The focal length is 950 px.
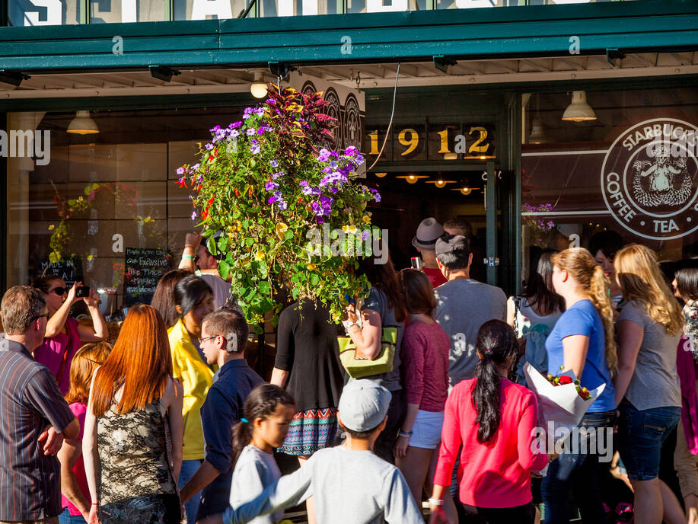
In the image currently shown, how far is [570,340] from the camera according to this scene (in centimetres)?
521

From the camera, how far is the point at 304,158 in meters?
5.25

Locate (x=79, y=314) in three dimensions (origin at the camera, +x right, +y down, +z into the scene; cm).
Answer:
(-241, 47, 847)

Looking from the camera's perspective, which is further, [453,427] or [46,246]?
[46,246]

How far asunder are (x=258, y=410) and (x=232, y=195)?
1458mm

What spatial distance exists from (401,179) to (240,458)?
5261 mm

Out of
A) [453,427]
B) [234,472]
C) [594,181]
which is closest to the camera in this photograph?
[234,472]

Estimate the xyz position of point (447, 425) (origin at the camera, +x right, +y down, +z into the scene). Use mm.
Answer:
(508, 838, 4857)

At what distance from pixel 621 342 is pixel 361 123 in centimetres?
243

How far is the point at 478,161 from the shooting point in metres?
8.08

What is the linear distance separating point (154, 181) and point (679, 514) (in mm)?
5098

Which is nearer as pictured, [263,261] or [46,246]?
[263,261]

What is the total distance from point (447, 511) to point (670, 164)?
3.81 meters

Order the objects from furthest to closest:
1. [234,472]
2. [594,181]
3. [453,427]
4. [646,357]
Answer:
[594,181]
[646,357]
[453,427]
[234,472]

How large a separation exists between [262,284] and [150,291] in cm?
343

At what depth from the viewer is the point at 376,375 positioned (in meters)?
5.61

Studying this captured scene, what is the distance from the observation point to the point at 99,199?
28.0 ft

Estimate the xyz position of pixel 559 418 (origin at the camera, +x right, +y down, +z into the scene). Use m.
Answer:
(1.11, 0.82, 4.99)

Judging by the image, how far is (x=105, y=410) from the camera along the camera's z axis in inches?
178

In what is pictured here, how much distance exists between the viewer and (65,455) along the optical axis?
4855mm

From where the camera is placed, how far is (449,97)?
26.7 ft

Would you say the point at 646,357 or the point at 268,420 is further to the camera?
the point at 646,357

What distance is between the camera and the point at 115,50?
21.7 ft
